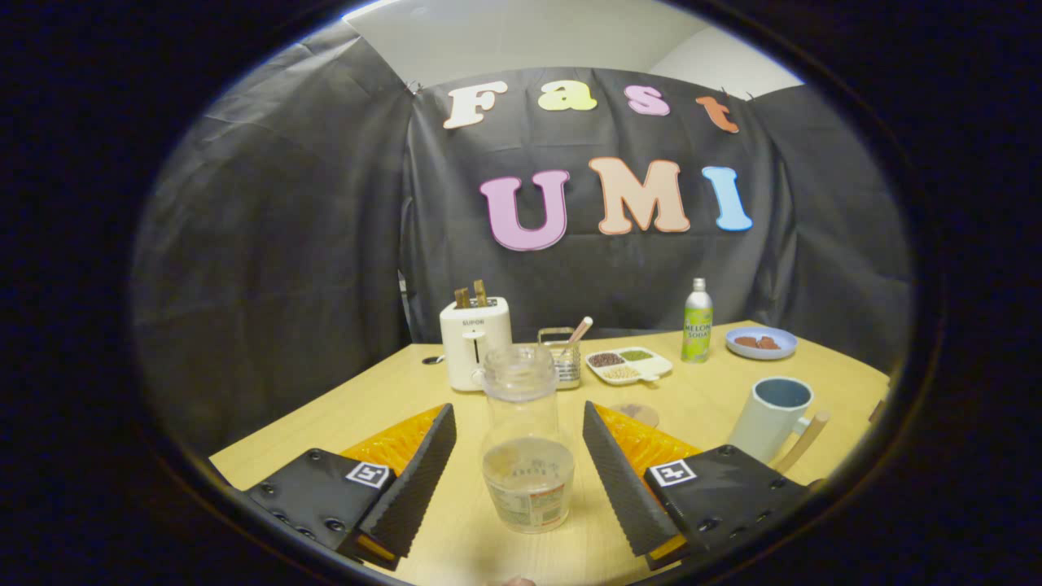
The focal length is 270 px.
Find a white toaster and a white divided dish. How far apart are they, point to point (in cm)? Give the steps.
White toaster: pixel (475, 326), depth ≈ 40.3 cm
White divided dish: pixel (653, 367), depth ≈ 44.1 cm
Difference across the image ≈ 32.5 cm
Depth difference = 44.1 - 40.3 = 3.8 cm
Straight-line distance = √(difference across the image² + depth difference²) = √(32.5² + 3.8²) = 32.7 cm
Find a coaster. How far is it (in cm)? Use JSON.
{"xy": [631, 409], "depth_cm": 32.4}
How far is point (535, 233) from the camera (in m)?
0.827
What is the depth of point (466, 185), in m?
0.830
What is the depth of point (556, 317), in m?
0.857
